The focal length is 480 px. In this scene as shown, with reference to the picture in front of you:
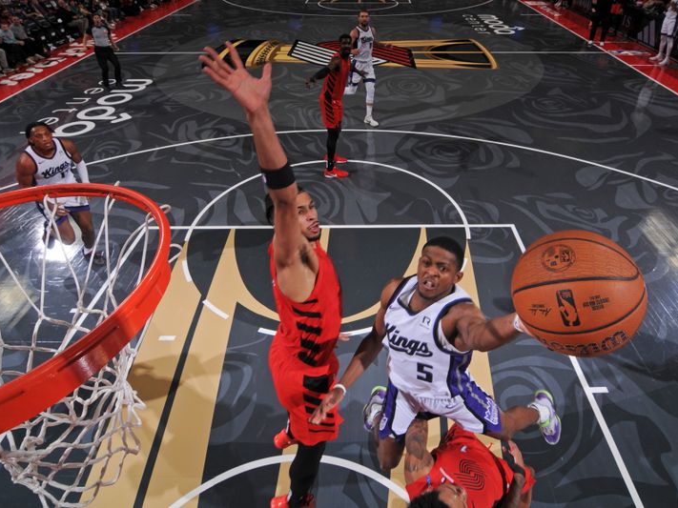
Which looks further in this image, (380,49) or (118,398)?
(380,49)

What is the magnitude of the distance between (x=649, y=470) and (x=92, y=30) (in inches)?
471

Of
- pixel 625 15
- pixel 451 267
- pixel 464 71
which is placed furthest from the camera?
pixel 625 15

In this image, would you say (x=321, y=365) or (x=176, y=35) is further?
(x=176, y=35)

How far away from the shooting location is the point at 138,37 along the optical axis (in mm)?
15283

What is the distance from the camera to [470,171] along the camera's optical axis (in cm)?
740

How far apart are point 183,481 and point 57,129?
26.5 ft

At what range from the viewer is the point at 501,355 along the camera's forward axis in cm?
439

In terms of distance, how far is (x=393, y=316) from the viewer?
288 cm

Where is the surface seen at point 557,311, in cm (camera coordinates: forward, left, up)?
(233, -108, -28)

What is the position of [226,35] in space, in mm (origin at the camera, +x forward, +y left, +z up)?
(14938, 3514, 6828)

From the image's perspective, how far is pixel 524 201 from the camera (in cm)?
656

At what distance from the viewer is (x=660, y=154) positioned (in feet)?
25.2

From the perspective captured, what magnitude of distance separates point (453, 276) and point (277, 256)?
1.04m

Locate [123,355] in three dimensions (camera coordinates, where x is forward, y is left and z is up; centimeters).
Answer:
(307, 138, -65)

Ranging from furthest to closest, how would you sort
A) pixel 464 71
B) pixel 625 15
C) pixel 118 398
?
pixel 625 15 → pixel 464 71 → pixel 118 398

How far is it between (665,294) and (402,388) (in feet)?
11.9

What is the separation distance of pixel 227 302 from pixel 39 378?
3.03 m

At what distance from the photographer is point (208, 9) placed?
61.3 ft

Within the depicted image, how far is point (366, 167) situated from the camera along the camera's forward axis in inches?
299

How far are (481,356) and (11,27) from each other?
575 inches

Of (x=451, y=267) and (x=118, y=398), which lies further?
(x=118, y=398)

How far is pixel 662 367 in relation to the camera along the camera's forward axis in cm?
422
